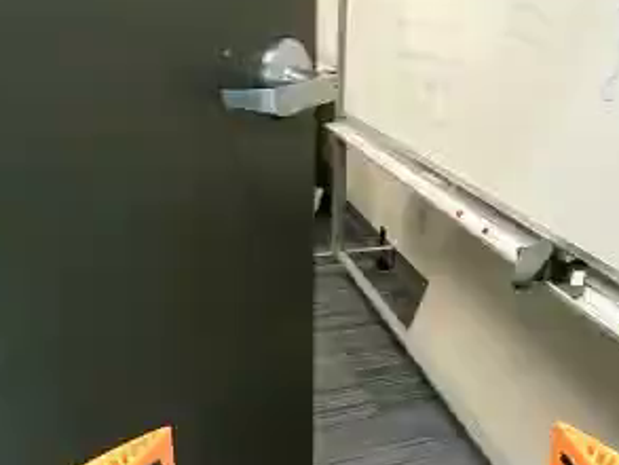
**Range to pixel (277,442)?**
Approx. 0.777 metres

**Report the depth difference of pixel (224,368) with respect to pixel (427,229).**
Approx. -1.441 metres

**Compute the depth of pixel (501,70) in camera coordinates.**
Approx. 1.032 metres

